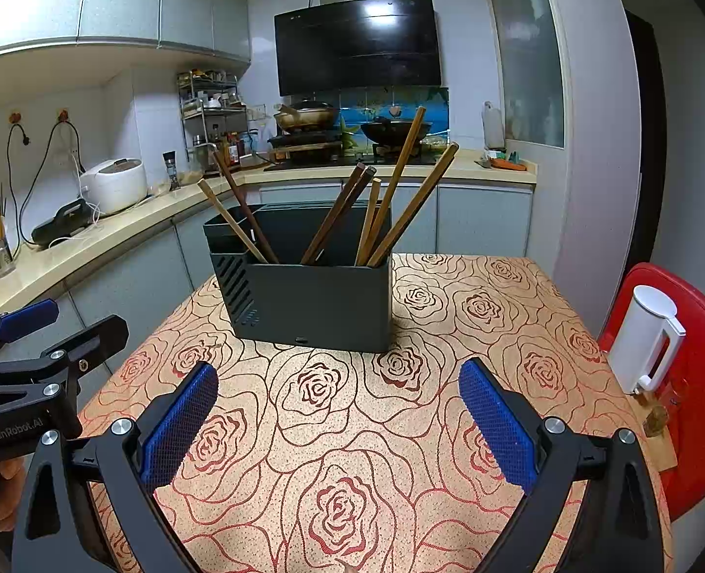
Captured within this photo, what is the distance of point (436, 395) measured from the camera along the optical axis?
0.286 meters

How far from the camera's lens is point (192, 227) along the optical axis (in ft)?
3.009

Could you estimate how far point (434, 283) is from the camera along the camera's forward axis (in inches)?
19.14

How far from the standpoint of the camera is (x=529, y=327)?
0.362m

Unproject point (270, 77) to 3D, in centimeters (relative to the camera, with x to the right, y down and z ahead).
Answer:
(-46.2, -121.2, 139.7)

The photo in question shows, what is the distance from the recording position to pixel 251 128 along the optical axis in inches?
61.58

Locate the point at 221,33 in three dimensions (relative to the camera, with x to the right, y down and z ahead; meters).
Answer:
(-0.666, -1.318, 1.032)

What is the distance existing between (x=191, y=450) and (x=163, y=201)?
96.6 centimetres

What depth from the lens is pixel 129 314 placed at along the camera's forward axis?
669 millimetres

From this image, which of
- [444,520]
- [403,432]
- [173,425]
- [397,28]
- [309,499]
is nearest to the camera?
[173,425]

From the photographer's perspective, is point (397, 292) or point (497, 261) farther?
point (497, 261)

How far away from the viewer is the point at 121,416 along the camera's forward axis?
25.0cm

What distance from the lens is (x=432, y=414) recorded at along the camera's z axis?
266mm

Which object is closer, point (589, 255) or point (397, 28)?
point (589, 255)

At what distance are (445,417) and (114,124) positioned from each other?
159.9 cm

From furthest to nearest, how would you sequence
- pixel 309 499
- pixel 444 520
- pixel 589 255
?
pixel 589 255, pixel 309 499, pixel 444 520

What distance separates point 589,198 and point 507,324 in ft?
2.175

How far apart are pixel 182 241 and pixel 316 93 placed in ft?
3.650

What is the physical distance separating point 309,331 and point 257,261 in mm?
102

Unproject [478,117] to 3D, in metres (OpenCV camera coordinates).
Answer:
(0.674, -0.882, 1.306)

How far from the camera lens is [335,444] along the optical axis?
0.798 ft

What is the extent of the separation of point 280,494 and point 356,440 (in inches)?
3.36

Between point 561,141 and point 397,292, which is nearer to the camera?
point 397,292
